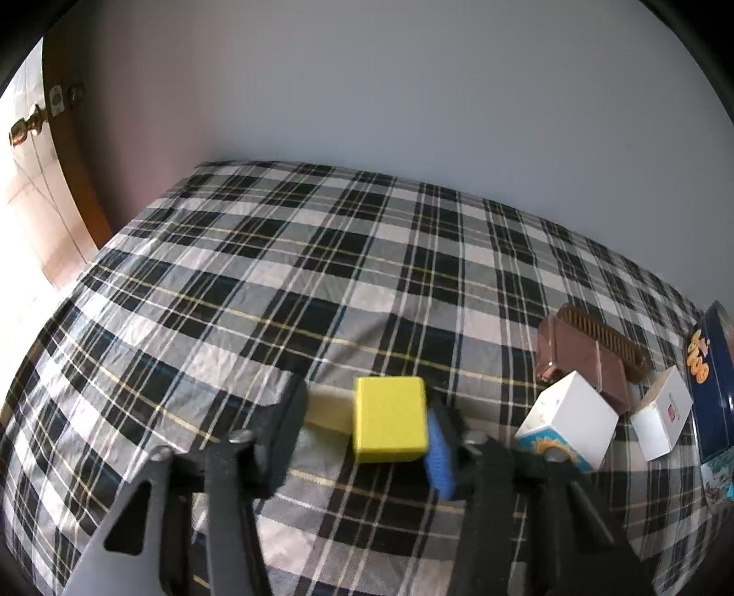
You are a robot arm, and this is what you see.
How far is point (212, 268) located from point (176, 315)? Give it in centimeters. Roughly is fine.

4

If you measured from the camera, how much farther would point (519, 187) be than point (479, 445)? Give it in centimeters. Roughly is fine.

17

Quick one: depth of point (396, 141)? Give it in centimeters. Roughly is fine.

25

What's the distance between point (519, 187) and point (479, 445)? Give it in centimeters. Roughly is fine.

28

depth of point (515, 175)
Give it in centimeters. Roughly is fine.

24

checking depth order, point (497, 346) or point (212, 268) nearer the camera?

point (497, 346)

Point (176, 315) is how far from the camera? Give it in centimeters. Roughly is fine.

15

Q: distance between point (396, 141) and point (515, 175)? Give it in centimeters. Roughly is fine.

13

